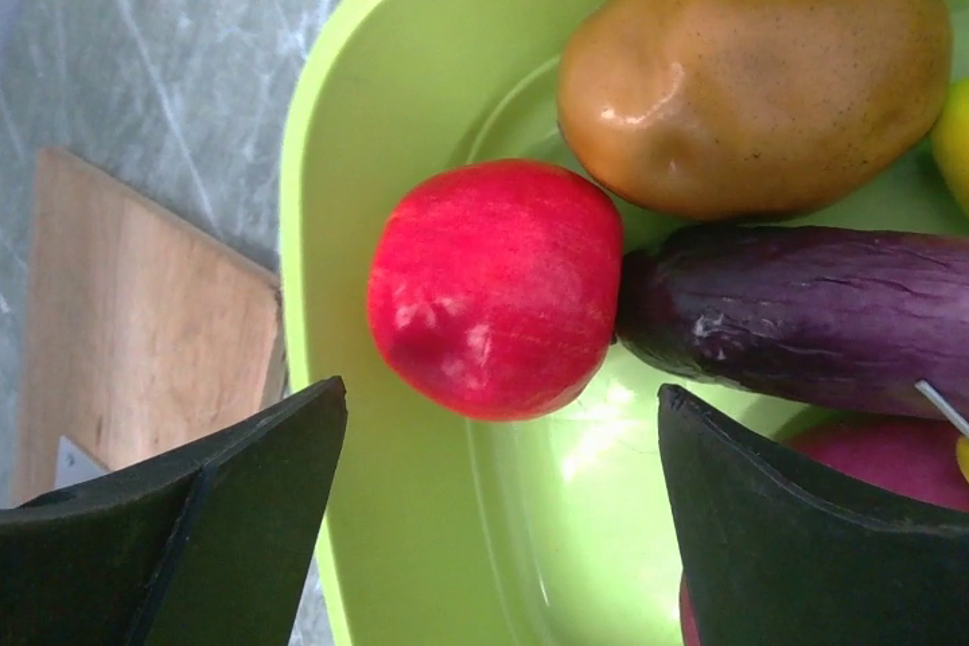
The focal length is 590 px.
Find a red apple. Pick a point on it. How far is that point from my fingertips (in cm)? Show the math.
Where the fingertips would meet: pixel (497, 394), depth ≈ 14.9 cm
Red apple: pixel (495, 265), depth ≈ 14.4 cm
Forward = object depth - fingertip depth = 14.4 - 14.9 = -0.5 cm
Right of the fingertips ≈ 0.0 cm
Down from the fingertips ≈ -3.2 cm
Straight-line distance = √(forward² + right² + down²) = √((-0.5)² + 0.0² + (-3.2)²) = 3.2 cm
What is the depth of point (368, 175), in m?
0.185
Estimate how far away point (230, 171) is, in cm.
29.0
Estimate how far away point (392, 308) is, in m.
0.153
